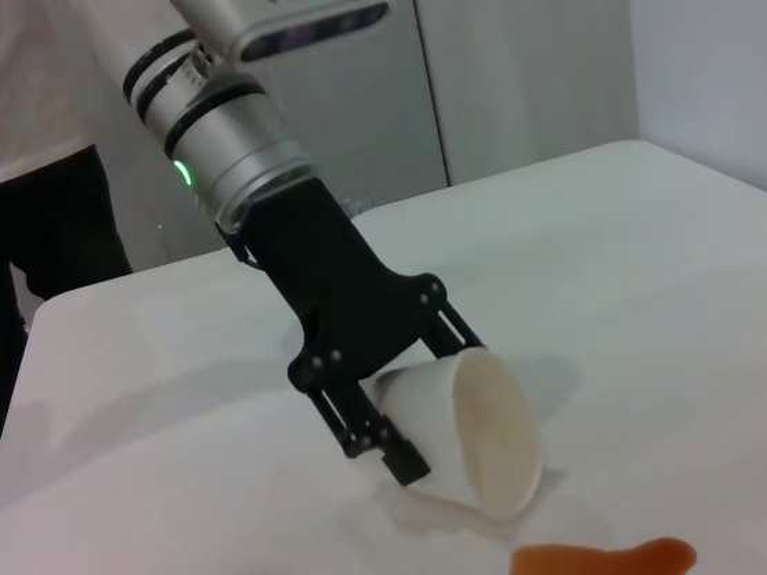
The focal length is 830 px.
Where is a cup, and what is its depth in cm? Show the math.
Location: (462, 411)
Endpoints: (437, 361), (497, 519)
Span in pixels = sqrt((497 - 437)**2 + (519 - 361)**2) = 169 px
Real span ~ 8.2 cm
Depth = focal length * real span / span in pixels = 830 * 8.2 / 169 = 40.3 cm
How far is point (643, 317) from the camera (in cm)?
55.7
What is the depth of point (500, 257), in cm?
67.3
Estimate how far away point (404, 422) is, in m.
0.396
